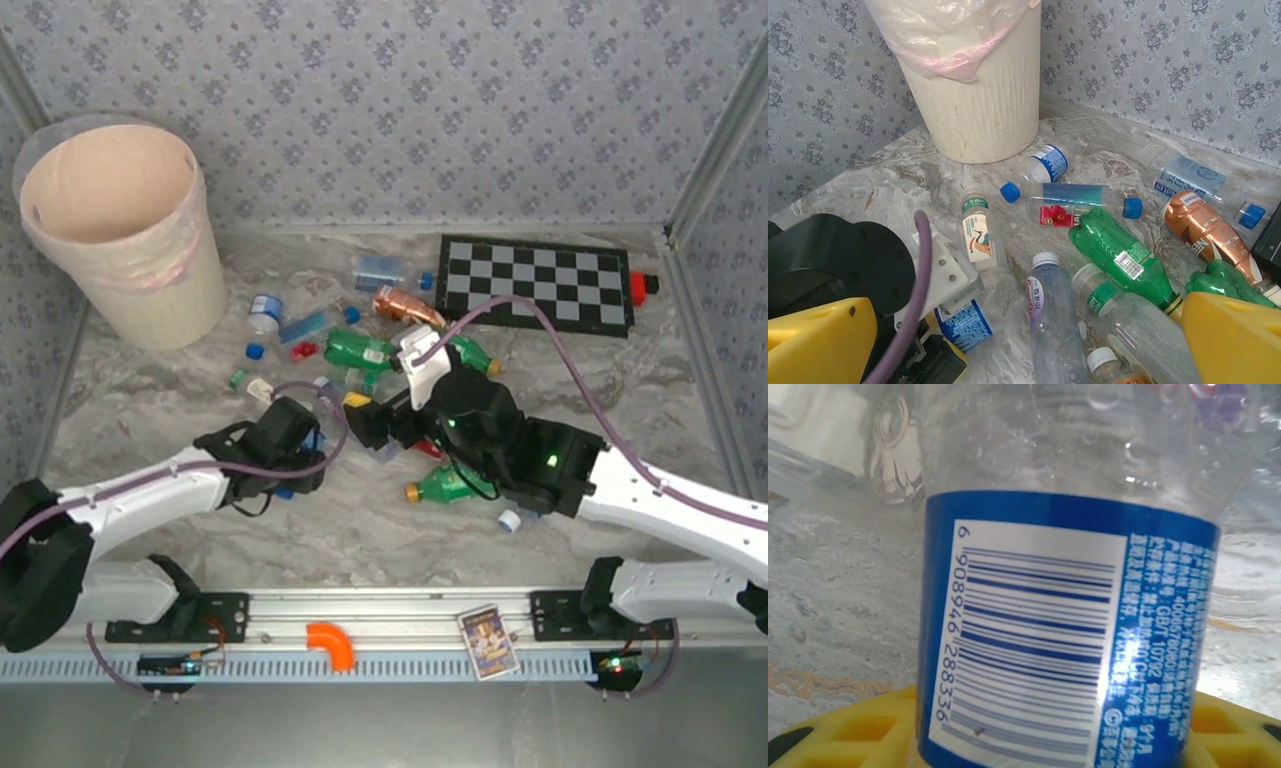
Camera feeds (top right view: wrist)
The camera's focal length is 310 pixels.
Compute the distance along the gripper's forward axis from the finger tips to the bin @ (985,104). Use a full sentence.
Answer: The remaining forward travel before the fingers are even with the bin @ (985,104) is 435mm.
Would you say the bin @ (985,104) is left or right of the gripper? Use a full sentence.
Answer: To bring the tool in line with the bin @ (985,104), nudge it left.
